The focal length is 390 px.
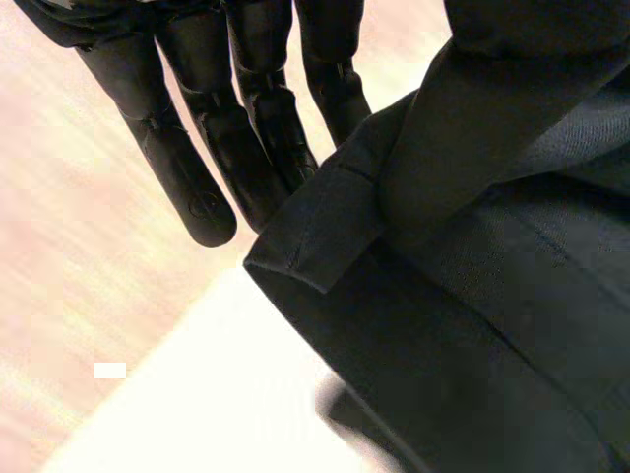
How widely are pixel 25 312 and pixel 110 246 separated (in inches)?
5.38

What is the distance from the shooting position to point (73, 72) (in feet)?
1.72

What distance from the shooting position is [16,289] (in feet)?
1.69

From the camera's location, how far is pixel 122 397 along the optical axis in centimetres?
59.3

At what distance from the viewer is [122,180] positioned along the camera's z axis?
567 millimetres

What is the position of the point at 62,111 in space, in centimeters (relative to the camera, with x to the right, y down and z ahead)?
(-34.7, -17.5, 52.4)

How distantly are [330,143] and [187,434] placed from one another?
534 millimetres

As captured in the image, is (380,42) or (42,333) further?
(380,42)

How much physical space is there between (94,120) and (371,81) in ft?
1.67

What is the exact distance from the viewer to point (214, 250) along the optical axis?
645 mm

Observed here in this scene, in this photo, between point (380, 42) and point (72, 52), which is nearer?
point (72, 52)

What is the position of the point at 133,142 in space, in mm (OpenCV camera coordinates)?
(-271, -145, 571)

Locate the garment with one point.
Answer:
(325, 237)

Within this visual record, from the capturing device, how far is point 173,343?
0.63m

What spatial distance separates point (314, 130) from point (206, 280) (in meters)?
0.33

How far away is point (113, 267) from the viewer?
0.57 metres

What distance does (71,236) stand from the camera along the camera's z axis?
1.776ft
